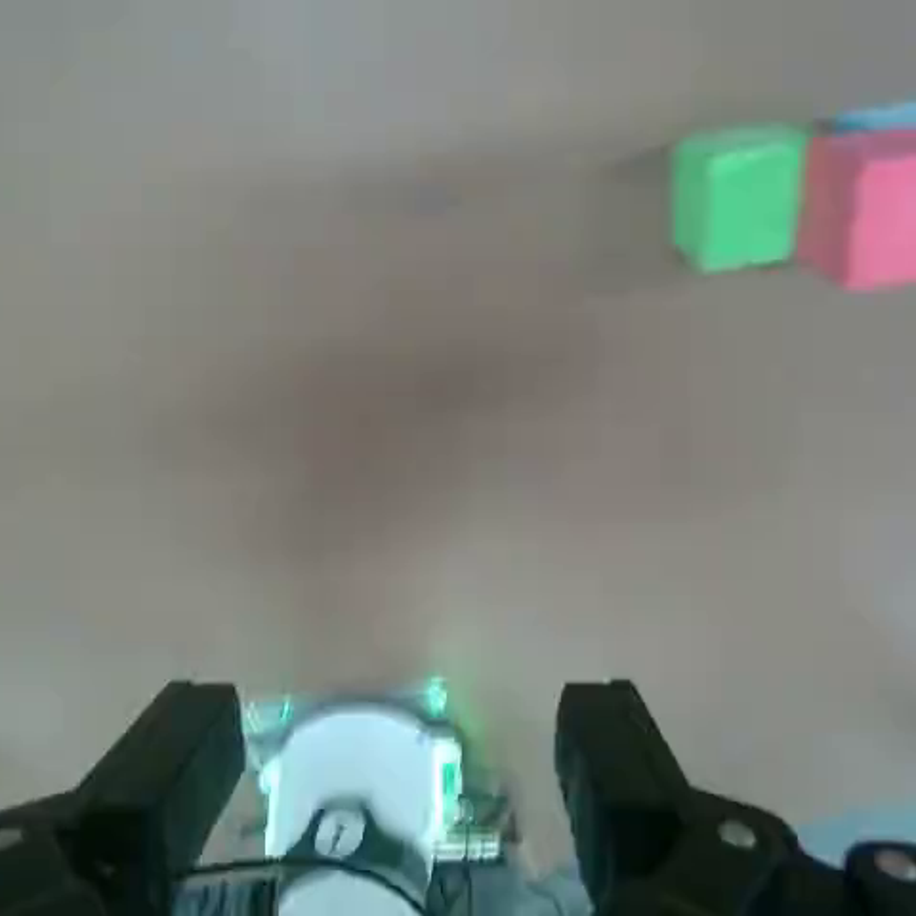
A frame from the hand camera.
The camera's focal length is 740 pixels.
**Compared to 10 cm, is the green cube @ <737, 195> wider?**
No

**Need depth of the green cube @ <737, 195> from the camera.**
Approx. 38.9 cm

